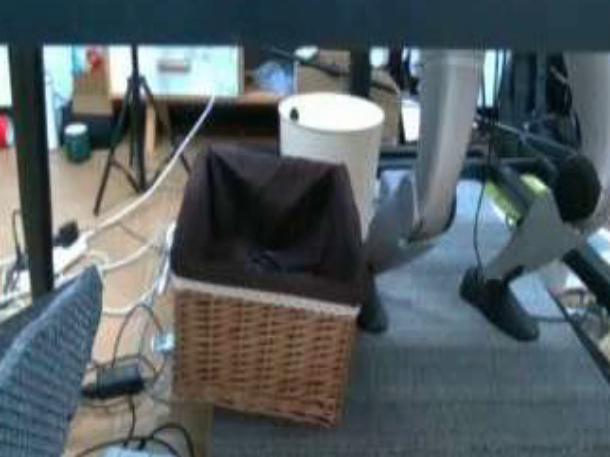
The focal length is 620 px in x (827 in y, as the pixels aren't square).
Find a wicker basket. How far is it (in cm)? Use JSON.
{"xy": [269, 353], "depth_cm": 102.7}
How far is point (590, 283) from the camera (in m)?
1.482
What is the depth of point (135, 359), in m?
1.400
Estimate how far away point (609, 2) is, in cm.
21.1
